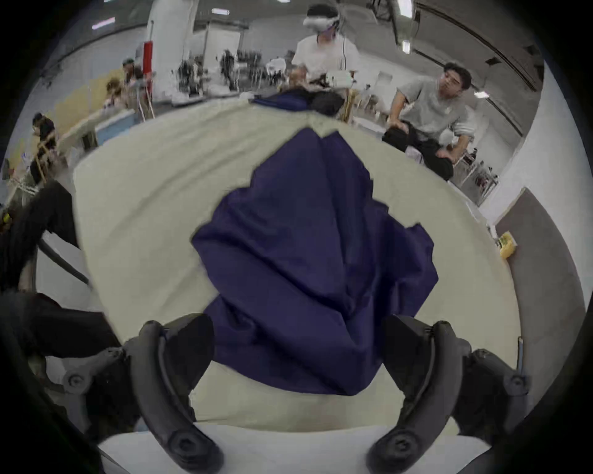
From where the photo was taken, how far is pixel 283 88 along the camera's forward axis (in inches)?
37.80

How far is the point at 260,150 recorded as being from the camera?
41.5 cm

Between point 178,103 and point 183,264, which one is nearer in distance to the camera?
point 183,264

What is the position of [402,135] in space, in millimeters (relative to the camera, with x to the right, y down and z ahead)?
(700, -683, 901)

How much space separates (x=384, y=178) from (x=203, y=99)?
3833mm

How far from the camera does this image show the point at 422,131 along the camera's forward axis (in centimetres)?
93.4

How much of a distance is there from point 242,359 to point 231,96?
4.161m

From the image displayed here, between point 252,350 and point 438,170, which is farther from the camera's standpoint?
point 438,170

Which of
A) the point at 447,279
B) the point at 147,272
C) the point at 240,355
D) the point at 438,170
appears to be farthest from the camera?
the point at 438,170

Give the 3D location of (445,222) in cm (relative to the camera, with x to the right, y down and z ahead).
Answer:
(45.6, -4.7, 41.4)

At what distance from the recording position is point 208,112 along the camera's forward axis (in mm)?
604

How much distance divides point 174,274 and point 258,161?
0.989 ft

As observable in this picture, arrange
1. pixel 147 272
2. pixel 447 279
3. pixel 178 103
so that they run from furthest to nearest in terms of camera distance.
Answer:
pixel 178 103 > pixel 447 279 > pixel 147 272

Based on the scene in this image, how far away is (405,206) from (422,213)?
0.062 m

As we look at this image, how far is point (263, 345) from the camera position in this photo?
0.154 metres

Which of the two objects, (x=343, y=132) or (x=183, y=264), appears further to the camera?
(x=343, y=132)

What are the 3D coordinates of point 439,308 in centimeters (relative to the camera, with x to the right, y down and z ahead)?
(26.1, 12.9, 23.4)

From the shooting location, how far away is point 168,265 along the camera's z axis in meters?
0.194

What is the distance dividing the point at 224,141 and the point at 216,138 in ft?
0.133

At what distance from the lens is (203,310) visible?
16.6cm

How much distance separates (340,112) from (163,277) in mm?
1279

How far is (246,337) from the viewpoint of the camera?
5.90 inches

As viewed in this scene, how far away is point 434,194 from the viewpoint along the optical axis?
1.695 feet
